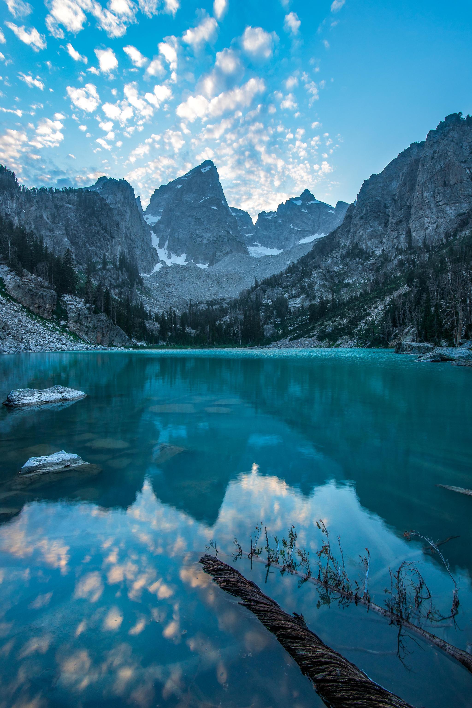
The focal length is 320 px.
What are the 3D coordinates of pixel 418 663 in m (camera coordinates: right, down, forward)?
(1.83, 3.10, 3.17)

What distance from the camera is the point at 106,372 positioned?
35.9m

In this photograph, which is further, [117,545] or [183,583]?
[117,545]

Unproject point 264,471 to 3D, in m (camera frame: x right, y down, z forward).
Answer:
(0.82, 3.39, 9.10)

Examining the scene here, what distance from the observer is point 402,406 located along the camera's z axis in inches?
711

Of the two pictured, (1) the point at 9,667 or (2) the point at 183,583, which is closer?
(1) the point at 9,667

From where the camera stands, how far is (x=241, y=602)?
399 centimetres

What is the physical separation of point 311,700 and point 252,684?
1.81ft

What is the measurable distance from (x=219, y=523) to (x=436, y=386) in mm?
24798

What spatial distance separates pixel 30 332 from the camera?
77750 mm

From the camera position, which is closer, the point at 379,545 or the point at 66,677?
the point at 66,677

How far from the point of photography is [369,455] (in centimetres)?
1031

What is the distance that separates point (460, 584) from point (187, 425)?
11145 millimetres

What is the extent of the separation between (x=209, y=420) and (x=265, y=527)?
31.4 ft

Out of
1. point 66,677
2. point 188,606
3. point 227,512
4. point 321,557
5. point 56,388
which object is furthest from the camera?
point 56,388

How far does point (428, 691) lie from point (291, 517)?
3.63m

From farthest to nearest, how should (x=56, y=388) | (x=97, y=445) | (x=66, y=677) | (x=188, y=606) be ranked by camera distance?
(x=56, y=388) > (x=97, y=445) > (x=188, y=606) > (x=66, y=677)

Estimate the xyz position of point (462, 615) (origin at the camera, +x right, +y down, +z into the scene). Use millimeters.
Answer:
(2787, 3213, 3887)

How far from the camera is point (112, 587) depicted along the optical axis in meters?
4.38

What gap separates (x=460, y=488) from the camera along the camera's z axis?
7484 millimetres

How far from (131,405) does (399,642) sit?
16.8 metres

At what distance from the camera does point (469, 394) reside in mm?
21406

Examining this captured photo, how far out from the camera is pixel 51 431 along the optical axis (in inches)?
499
